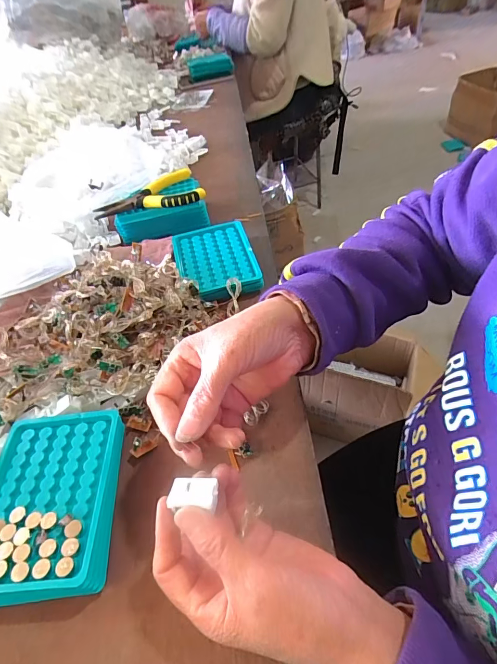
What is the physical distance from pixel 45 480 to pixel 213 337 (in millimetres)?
176

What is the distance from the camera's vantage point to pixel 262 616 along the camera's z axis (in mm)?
187

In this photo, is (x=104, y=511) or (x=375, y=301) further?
(x=375, y=301)

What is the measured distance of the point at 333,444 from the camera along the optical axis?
3.513 feet

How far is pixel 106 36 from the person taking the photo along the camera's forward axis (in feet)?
3.777

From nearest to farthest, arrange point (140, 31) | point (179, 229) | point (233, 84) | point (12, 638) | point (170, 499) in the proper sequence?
point (170, 499), point (12, 638), point (179, 229), point (233, 84), point (140, 31)

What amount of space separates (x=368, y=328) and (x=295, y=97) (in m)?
1.615

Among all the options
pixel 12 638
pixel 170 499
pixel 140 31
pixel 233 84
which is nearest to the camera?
pixel 170 499

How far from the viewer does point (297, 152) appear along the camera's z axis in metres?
1.981

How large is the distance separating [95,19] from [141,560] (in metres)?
1.406

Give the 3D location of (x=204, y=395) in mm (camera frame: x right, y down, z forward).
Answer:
(-27, 40, 232)

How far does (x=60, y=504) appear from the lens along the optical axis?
27.0 cm

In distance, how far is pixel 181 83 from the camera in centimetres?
121.1

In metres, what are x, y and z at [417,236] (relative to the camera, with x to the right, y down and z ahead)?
(0.142, -0.080, 0.336)

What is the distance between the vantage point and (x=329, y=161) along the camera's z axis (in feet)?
8.162

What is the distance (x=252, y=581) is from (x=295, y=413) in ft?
0.518

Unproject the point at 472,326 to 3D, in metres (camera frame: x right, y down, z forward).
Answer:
(0.159, -0.003, 0.282)

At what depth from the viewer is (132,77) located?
1125mm

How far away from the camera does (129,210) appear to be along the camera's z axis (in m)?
0.547

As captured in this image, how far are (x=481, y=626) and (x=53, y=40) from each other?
1445 millimetres

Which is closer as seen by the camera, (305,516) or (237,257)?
(305,516)

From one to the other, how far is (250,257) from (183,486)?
31.7cm

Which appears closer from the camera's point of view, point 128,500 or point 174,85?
point 128,500
